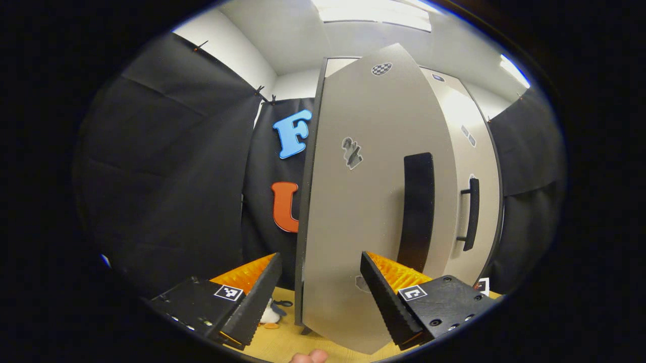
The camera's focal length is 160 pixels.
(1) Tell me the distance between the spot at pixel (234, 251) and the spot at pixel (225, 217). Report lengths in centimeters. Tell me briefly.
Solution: The spot at pixel (234, 251) and the spot at pixel (225, 217) are 24.6 cm apart.
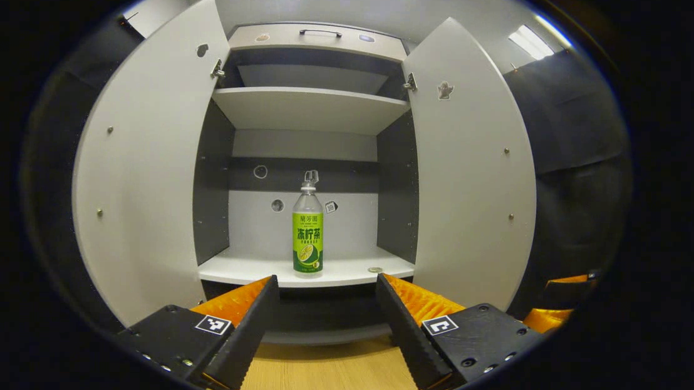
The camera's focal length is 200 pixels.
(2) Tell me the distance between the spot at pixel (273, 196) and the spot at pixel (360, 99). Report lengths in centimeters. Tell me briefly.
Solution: The spot at pixel (273, 196) and the spot at pixel (360, 99) are 38.4 cm apart.
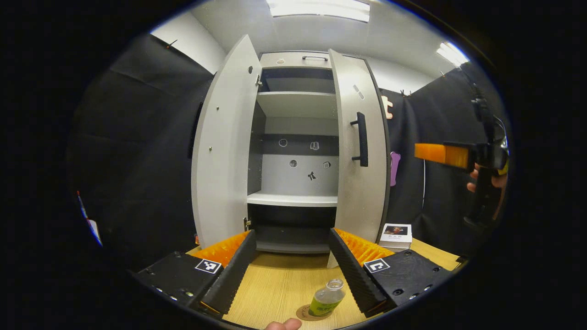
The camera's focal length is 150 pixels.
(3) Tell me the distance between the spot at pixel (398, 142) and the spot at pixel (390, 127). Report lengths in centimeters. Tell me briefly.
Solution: The spot at pixel (398, 142) and the spot at pixel (390, 127) are 13.9 cm apart.
